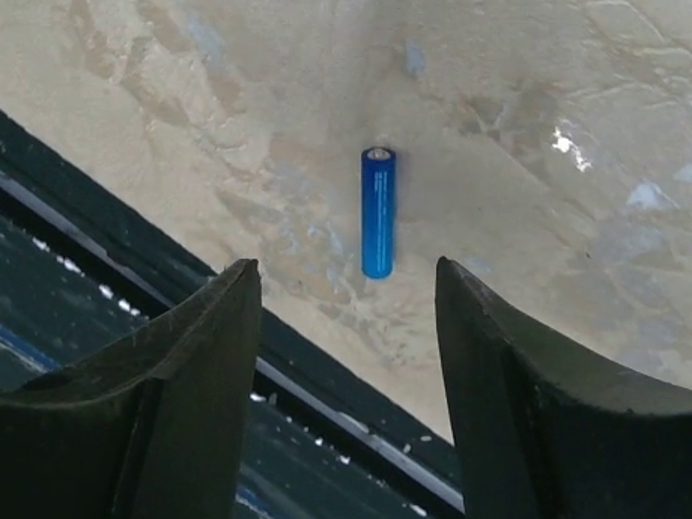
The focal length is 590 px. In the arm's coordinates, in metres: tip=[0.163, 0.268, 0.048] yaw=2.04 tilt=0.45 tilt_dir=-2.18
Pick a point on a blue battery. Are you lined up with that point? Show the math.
Blue battery: pixel (378, 161)
Spot straight below the gripper: (374, 204)
Offset right in the picture ~ 0.001 m
Offset up in the picture ~ 0.014 m
Picture right, in the arm's axes = (cos(yaw), sin(yaw)) = (cos(2.04), sin(2.04)) = (-0.452, 0.892)
Picture up, in the arm's axes = (-sin(yaw), cos(yaw)) = (-0.892, -0.452)
Move = offset right * picture right + offset up * picture up = 0.001 * (-0.452, 0.892) + 0.014 * (-0.892, -0.452) = (-0.013, -0.005) m
Goal = tip + move = (0.163, 0.268) + (-0.013, -0.005) = (0.150, 0.263) m
Length of the move = sqrt((-0.013)**2 + (-0.005)**2) = 0.014 m
Lined up (within 0.02 m)? 0.014 < 0.02, so yes
